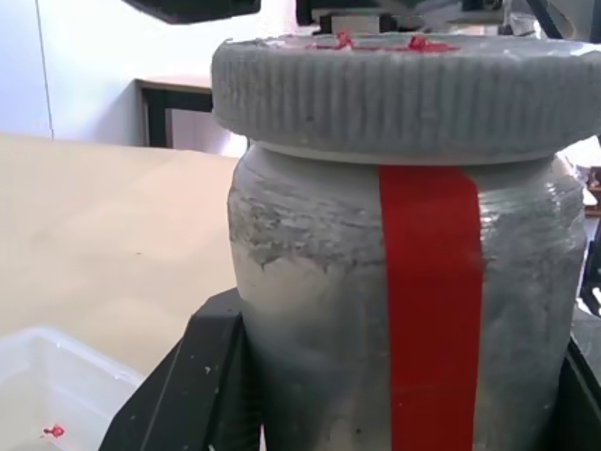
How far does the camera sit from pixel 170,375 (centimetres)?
7.0 cm.
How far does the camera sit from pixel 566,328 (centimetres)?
6.5 cm.
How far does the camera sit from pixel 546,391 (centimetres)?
6.5 cm.
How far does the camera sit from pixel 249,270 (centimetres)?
6.9 cm.
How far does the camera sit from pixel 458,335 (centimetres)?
5.9 cm.
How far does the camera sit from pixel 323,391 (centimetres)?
6.5 cm.
